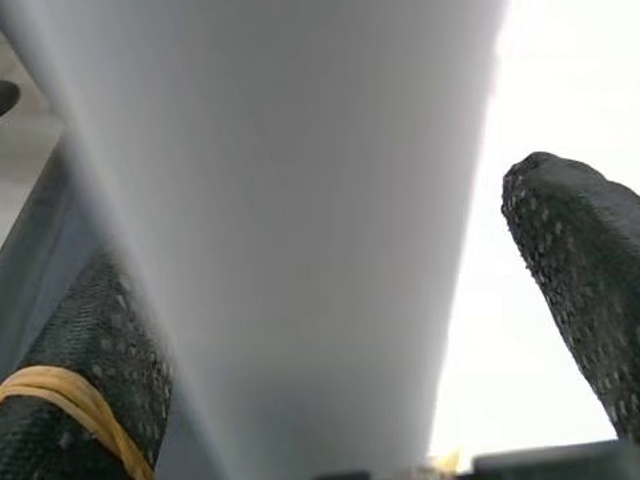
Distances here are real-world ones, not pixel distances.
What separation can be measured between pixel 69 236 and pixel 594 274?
34.7 centimetres

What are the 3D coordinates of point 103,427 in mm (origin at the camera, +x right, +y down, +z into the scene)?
(-26, 22, 64)

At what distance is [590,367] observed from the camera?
0.253 feet

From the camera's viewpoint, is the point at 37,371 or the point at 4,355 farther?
the point at 4,355

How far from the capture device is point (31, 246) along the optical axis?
0.343m

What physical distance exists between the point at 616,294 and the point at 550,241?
0.016 meters

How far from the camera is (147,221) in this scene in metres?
0.061

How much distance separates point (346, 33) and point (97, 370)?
0.158ft

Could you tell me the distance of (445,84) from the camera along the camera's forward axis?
57mm

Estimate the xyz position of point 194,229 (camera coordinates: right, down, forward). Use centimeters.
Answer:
(-1.4, -0.1, 6.1)

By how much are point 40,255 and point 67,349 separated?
312 mm

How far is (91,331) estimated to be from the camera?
6.7cm

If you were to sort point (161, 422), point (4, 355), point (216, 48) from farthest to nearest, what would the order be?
1. point (4, 355)
2. point (161, 422)
3. point (216, 48)

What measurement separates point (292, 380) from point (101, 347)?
0.024 m

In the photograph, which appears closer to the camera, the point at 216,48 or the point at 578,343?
the point at 216,48

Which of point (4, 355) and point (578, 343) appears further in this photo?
point (4, 355)

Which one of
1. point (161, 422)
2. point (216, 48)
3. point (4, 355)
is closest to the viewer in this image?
point (216, 48)

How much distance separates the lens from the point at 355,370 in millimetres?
72

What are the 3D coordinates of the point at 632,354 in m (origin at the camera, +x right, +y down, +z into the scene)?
(0.037, 0.013, 0.067)

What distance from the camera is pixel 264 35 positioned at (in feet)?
0.164

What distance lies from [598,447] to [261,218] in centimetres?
4.3

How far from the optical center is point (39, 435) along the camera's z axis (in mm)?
60

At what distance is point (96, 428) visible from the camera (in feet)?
0.207
